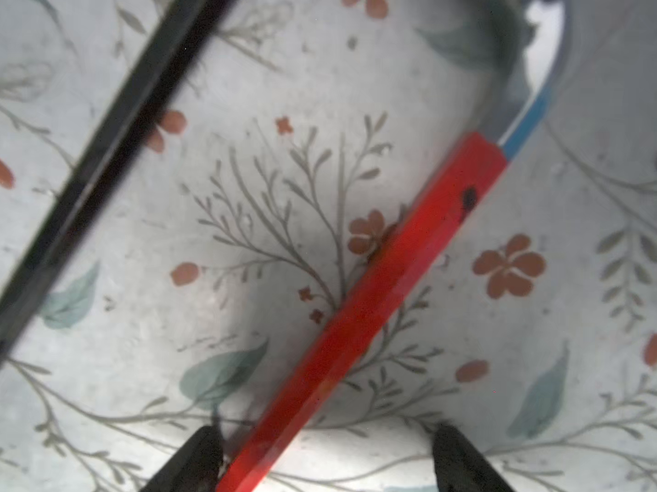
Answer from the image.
hmm, the red-sleeved hex key located at (x=371, y=294)... left of my hand or right? Reply in plain English. From the hand's current position, the red-sleeved hex key located at (x=371, y=294) is to the right.
How far do the arm's fingertips sit from the black hex key located at (x=87, y=191)? No need to be exact. Reply in plain English. The black hex key located at (x=87, y=191) is located 0.09 meters from the end effector's fingertips.
Quick one: in the hand's frame, is the red-sleeved hex key located at (x=371, y=294) up or down from the tool line, and how far? No need to be exact. Reply in plain English. In the gripper frame, the vertical correction needed to align with the red-sleeved hex key located at (x=371, y=294) is 0.05 meters up.
